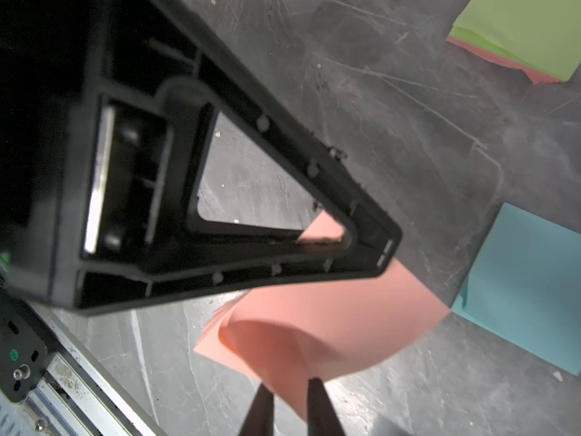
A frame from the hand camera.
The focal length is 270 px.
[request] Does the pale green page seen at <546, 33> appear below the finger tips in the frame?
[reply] No.
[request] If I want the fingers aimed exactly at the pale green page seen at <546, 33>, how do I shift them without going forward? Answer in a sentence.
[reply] Adjust 16.2 cm right and 11.9 cm up.
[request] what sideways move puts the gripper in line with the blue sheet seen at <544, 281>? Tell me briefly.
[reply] Approximately 16.6 cm right.
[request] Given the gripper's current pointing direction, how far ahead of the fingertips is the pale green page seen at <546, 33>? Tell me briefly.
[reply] 14.4 cm in the pointing direction.
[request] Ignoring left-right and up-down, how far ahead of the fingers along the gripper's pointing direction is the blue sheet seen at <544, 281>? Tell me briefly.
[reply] 8.5 cm forward.
